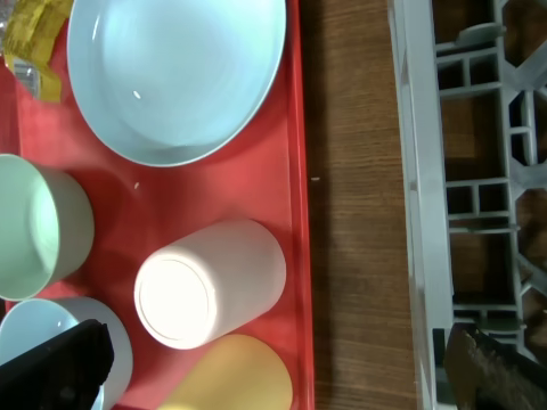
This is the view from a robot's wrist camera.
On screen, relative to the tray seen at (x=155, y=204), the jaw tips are lower.
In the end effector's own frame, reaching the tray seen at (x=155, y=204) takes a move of 9.8 cm to the left, 5.4 cm down and 20.1 cm forward.
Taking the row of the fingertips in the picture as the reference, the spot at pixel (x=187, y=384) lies below it.
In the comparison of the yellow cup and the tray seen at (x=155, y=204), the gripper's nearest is the yellow cup.
